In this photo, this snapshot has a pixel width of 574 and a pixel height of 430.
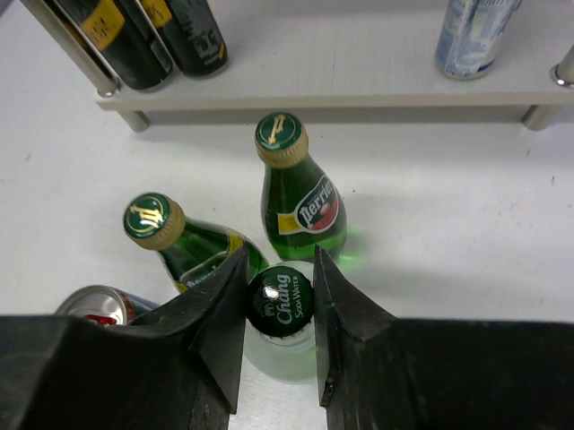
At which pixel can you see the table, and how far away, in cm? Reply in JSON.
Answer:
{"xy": [430, 224], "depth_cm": 34.1}

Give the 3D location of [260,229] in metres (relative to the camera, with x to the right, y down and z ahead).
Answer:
(-0.035, 0.017, 0.364)

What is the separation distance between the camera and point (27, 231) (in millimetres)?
405

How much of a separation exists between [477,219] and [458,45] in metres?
0.158

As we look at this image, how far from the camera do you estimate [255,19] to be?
401 mm

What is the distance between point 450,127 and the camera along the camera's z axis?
14.99 inches

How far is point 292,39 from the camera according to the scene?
378mm

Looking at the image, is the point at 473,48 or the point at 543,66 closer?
the point at 473,48

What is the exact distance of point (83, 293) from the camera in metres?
0.218

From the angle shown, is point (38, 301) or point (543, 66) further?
point (38, 301)

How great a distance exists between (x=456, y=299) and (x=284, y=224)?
17.9 cm

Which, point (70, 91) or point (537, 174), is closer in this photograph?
point (537, 174)

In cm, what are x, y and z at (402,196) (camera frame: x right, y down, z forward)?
(10.9, -1.7, 35.6)

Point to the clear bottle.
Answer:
(278,359)

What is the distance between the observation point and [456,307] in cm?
30.7

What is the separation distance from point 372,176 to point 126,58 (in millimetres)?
268

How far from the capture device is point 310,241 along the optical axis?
25.4cm

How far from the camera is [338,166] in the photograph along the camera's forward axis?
0.381 meters

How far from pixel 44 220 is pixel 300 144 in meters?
0.374
